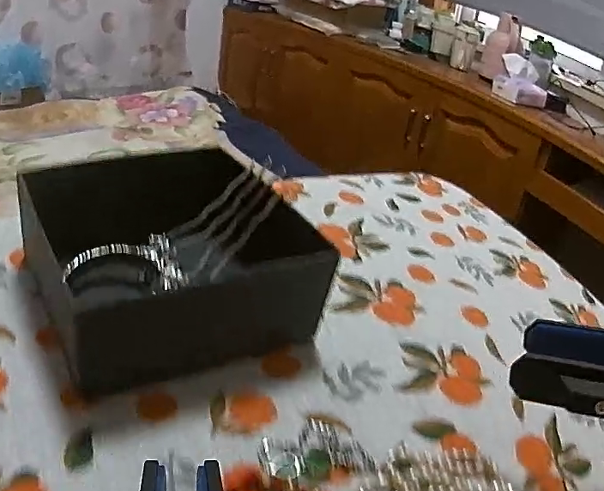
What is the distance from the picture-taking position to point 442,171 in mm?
1531

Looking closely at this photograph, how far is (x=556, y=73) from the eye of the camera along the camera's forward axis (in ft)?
5.165

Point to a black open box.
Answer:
[175,269]

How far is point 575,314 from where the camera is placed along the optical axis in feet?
1.263

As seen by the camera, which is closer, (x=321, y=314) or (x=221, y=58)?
(x=321, y=314)

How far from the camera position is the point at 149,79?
6.943 feet

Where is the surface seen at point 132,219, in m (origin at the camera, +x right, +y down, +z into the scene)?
(-0.101, -0.017, 0.307)

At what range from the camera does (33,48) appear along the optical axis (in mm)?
1779

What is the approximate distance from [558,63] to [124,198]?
178.3cm

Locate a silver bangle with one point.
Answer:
(106,269)

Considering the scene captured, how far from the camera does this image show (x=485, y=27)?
1.779 metres

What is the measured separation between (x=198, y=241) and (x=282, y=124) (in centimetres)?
185.3

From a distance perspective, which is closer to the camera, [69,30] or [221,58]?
[69,30]

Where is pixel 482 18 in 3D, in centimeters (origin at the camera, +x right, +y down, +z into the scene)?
(73.4, -89.6, 185.0)

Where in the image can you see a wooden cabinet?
[441, 124]

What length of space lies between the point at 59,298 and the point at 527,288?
34.1 centimetres

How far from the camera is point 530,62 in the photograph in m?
1.523

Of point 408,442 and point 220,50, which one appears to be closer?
point 408,442

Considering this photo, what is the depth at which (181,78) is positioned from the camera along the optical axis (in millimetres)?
2201

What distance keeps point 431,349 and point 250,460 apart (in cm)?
13.8
